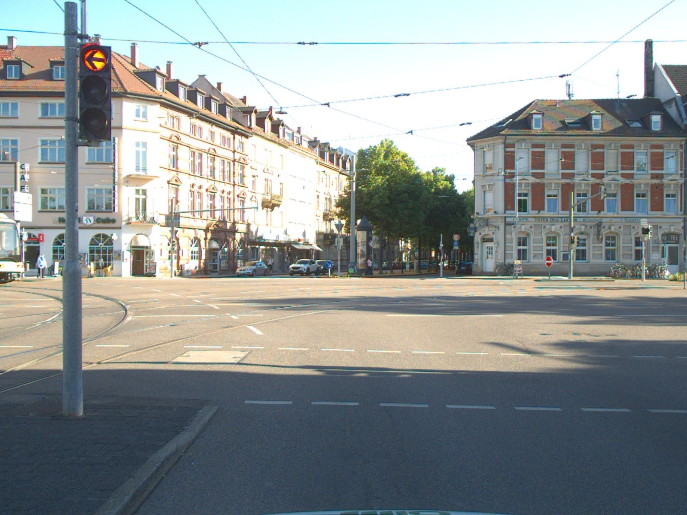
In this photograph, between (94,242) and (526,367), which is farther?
(94,242)

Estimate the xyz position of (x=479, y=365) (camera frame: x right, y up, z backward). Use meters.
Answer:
(1.85, -1.40, -9.40)

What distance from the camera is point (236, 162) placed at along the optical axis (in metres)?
73.7

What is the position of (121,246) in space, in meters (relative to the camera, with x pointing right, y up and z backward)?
(-18.28, 0.87, -57.60)

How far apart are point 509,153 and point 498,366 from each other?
166ft

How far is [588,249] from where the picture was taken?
57.8 metres

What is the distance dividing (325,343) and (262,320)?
4.05 metres

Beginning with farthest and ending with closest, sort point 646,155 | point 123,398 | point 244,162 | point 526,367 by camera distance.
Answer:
point 244,162, point 646,155, point 526,367, point 123,398

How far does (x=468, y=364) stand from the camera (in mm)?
9477

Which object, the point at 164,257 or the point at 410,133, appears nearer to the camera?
the point at 410,133

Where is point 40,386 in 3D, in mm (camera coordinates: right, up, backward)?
(-3316, -1340, -7660)

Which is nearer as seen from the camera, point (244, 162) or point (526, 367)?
point (526, 367)

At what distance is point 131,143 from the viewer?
57.7 meters

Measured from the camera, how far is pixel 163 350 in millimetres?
10377

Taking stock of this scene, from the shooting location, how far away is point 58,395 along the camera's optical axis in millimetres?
7132

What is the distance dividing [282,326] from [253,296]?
9.89m

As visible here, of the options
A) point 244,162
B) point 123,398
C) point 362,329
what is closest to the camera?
point 123,398

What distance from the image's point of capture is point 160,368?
8.69 metres

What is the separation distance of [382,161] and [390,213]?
16.6 ft

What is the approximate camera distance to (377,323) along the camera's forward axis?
14.9 m

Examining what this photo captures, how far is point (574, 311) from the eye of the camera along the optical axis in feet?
59.5

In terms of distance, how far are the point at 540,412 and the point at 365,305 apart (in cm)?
1273

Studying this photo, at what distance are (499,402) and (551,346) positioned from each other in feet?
16.0
